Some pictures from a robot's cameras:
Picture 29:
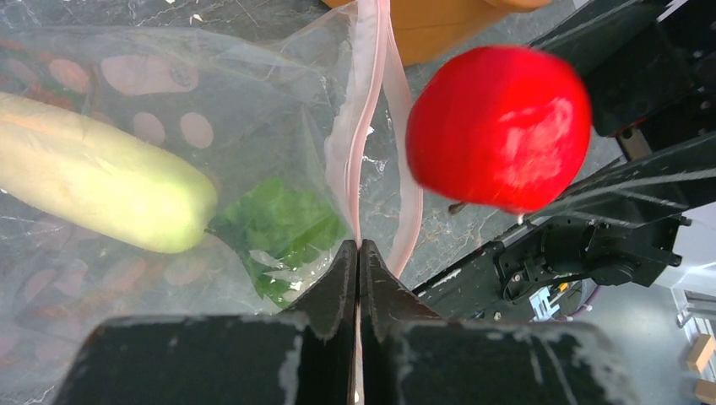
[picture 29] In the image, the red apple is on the right.
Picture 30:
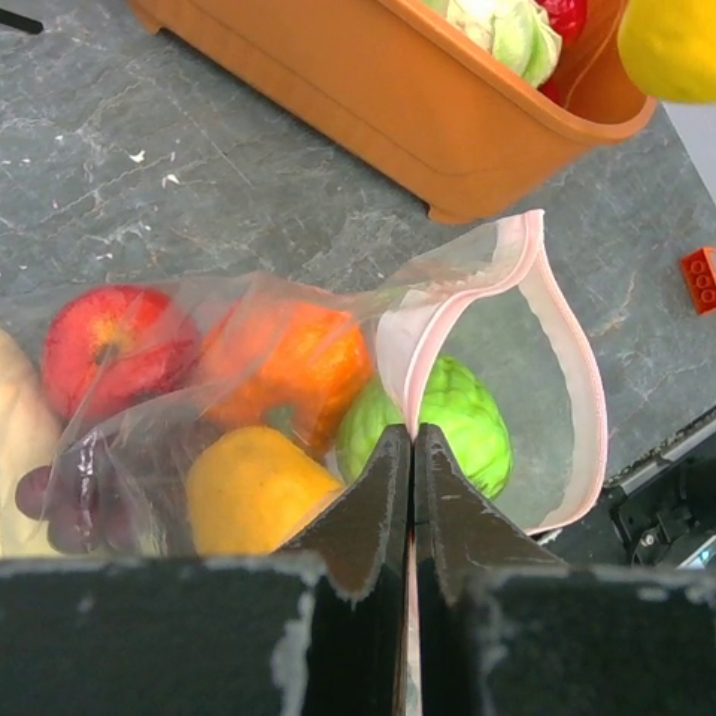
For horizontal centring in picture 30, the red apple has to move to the right.
